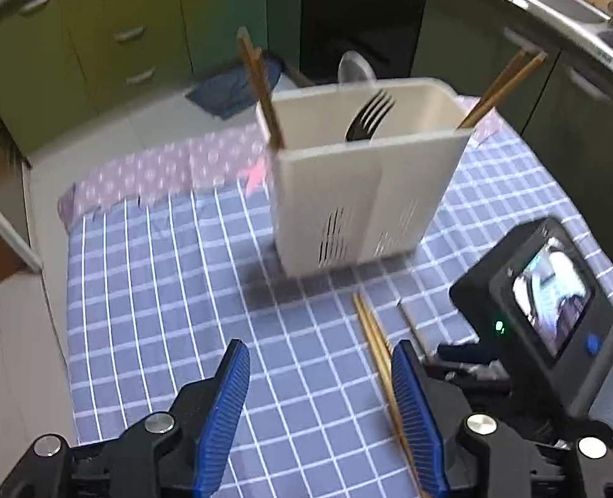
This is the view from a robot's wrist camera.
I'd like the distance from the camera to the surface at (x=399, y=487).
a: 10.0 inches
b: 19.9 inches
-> a
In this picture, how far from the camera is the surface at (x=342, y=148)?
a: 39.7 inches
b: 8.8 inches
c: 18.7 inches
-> b
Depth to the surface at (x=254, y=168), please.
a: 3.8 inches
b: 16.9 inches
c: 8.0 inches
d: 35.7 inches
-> b
